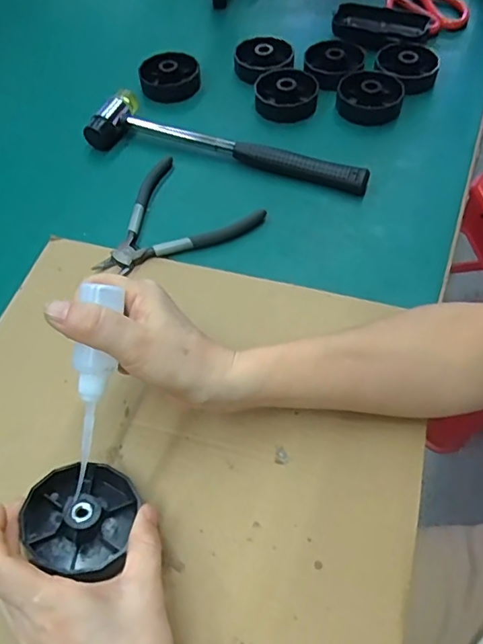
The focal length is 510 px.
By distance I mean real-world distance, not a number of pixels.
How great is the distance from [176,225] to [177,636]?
318mm

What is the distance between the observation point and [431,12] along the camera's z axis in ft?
2.052

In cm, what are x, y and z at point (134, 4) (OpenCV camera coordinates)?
(-14.1, -42.0, 67.7)

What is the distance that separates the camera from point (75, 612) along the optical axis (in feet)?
0.814

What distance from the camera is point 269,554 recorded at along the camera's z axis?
314mm

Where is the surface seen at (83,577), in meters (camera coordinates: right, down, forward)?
(-0.086, 0.139, 0.279)

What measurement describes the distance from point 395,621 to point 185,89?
530 mm

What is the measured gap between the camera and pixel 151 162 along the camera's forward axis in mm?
511

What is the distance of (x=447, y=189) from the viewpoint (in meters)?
0.504

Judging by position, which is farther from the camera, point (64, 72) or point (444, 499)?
point (444, 499)

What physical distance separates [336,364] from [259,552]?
0.126m

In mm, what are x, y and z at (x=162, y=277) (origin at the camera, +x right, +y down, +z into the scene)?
(-69, -39, 445)

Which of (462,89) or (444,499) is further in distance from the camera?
(444,499)

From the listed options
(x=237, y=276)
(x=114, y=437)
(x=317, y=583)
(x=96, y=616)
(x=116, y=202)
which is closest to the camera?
(x=96, y=616)

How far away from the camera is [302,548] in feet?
1.037

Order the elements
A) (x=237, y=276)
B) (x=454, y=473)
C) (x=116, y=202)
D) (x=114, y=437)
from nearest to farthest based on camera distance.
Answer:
(x=114, y=437), (x=237, y=276), (x=116, y=202), (x=454, y=473)

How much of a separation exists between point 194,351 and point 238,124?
0.329 m

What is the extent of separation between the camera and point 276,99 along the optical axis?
0.550m

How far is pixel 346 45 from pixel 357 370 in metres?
0.424

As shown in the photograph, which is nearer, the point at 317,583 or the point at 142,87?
the point at 317,583

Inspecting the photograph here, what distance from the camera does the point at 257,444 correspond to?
353 mm

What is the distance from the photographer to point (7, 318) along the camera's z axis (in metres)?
0.418

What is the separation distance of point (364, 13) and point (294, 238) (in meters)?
0.346
